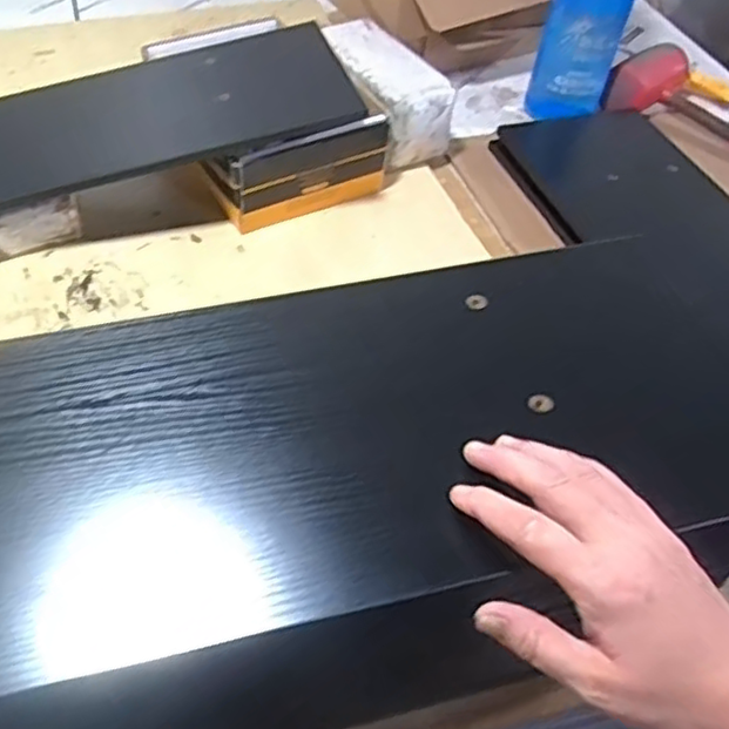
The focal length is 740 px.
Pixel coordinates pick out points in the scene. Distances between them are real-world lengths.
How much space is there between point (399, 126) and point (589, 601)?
2.516 feet

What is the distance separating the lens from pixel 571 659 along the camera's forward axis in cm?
33.2

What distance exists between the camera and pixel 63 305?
790 millimetres

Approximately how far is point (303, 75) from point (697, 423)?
69.7 cm

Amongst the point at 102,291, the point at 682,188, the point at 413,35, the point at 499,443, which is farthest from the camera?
the point at 413,35

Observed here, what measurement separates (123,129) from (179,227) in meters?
0.172

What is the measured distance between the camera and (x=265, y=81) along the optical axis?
0.962 metres

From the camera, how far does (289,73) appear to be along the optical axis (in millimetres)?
963

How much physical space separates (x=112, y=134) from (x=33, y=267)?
0.783 feet

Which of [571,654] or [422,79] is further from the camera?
[422,79]

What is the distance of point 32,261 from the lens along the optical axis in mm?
835

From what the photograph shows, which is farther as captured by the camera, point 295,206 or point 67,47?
point 67,47

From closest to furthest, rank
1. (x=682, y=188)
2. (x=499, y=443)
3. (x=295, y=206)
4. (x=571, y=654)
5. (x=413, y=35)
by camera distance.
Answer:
(x=571, y=654) < (x=499, y=443) < (x=295, y=206) < (x=682, y=188) < (x=413, y=35)

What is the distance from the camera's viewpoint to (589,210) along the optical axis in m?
1.045

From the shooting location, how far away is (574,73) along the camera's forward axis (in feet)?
3.792

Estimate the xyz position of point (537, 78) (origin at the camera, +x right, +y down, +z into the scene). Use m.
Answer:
(0.257, -0.440, 1.206)

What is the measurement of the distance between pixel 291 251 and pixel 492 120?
0.469 meters

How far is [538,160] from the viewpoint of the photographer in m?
1.102

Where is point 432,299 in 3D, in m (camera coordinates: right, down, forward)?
(0.041, -0.041, 0.486)

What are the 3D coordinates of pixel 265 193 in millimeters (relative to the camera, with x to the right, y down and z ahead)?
(-118, -200, 865)

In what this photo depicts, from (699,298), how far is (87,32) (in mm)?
978

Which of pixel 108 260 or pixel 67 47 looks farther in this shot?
pixel 67 47

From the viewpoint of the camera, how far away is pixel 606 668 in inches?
12.79
